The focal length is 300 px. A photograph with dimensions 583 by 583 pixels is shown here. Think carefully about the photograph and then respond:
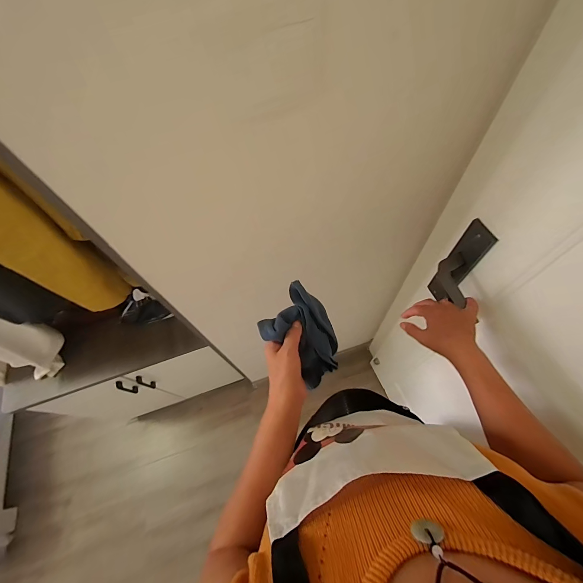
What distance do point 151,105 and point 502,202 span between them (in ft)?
2.139

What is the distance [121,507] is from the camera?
130.1cm

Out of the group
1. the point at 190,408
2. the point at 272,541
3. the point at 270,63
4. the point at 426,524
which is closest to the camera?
the point at 426,524

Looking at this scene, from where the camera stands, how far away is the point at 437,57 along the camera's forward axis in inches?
19.78

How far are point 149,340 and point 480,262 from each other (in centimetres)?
88.9

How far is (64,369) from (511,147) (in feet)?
3.780

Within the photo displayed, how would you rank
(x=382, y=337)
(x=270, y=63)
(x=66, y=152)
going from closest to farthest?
(x=66, y=152) < (x=270, y=63) < (x=382, y=337)

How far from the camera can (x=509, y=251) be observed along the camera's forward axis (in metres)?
0.469

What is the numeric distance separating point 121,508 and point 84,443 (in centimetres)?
32.7

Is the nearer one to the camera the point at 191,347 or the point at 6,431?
the point at 191,347

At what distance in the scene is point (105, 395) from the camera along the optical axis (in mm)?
1367

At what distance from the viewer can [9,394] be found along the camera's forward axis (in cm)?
83.5

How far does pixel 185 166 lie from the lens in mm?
650

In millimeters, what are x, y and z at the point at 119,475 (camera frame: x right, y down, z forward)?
(-775, 829, 1336)

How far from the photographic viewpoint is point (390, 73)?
0.559 m

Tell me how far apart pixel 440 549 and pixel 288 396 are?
0.751 feet

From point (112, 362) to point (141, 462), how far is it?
78.2cm

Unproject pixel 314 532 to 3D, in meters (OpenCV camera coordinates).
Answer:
(0.018, 0.187, 0.230)

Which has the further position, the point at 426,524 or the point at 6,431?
the point at 6,431

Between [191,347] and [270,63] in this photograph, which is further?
[191,347]

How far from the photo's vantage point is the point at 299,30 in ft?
1.894

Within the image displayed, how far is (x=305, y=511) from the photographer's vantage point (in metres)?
0.247

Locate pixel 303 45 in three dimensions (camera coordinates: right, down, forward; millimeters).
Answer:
(23, -490, 591)
